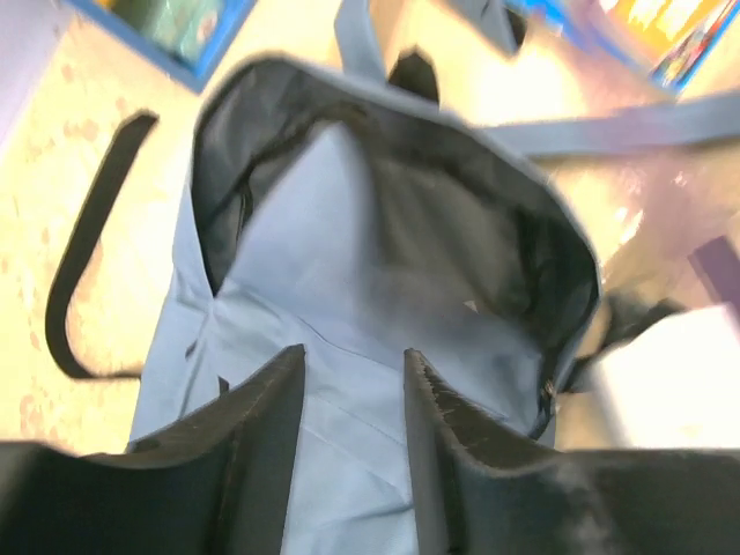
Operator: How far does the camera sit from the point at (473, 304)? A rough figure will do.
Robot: 342 mm
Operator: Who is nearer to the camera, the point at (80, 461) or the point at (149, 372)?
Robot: The point at (80, 461)
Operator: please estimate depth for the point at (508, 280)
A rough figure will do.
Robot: 344 mm
